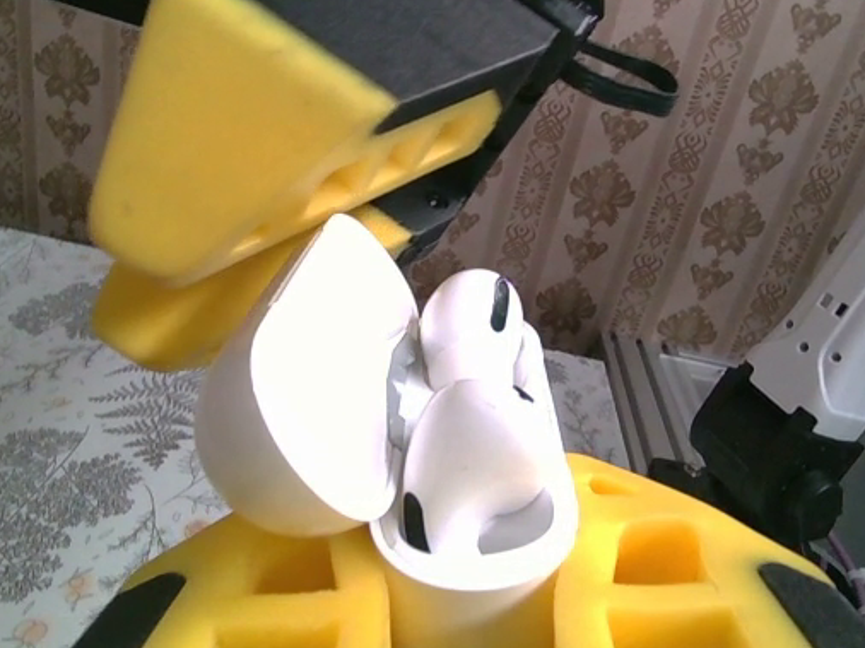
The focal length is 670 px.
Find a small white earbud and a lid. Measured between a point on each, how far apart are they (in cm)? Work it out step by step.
Small white earbud: at (472, 320), depth ≈ 8.1 cm
Lid: at (293, 445), depth ≈ 5.7 cm
Offset across the image ≈ 1.8 cm
Depth offset = 8.1 - 5.7 = 2.4 cm
Distance = √(offset across the image² + depth offset²) = √(1.8² + 2.4²) = 3.0 cm
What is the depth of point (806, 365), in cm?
37.9
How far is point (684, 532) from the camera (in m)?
0.07
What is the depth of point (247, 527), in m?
0.07
